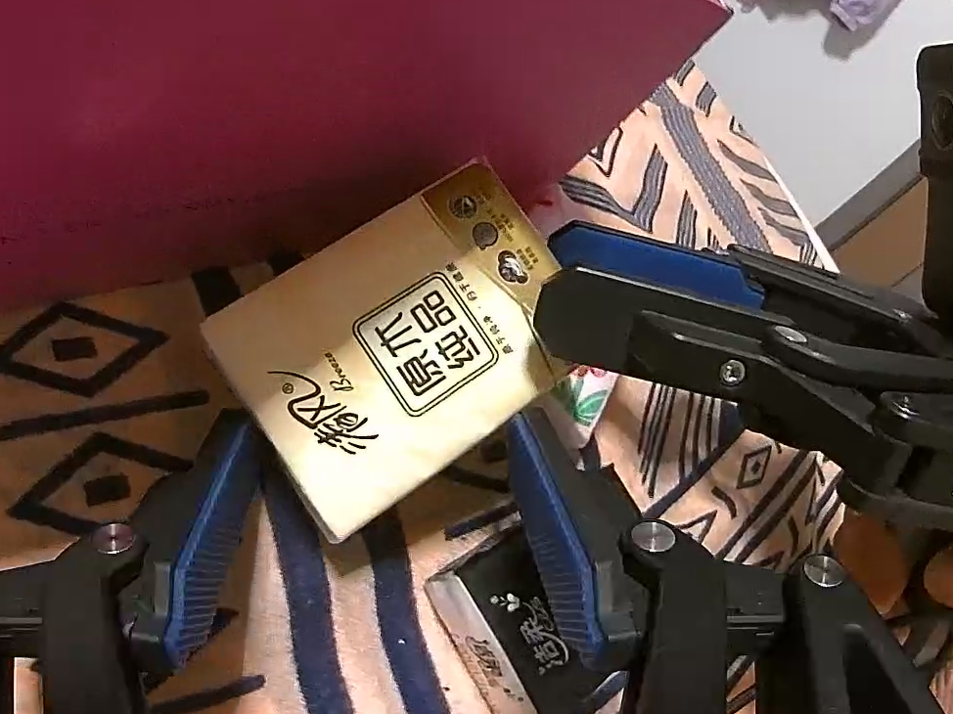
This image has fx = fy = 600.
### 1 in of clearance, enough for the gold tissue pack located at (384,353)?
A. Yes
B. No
B. No

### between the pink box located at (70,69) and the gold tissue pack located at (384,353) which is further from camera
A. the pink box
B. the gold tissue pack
B. the gold tissue pack

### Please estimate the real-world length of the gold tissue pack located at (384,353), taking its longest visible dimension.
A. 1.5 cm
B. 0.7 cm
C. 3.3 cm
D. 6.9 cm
D. 6.9 cm

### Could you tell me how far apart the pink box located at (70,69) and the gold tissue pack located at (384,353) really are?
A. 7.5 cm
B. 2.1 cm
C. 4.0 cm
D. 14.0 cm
A. 7.5 cm

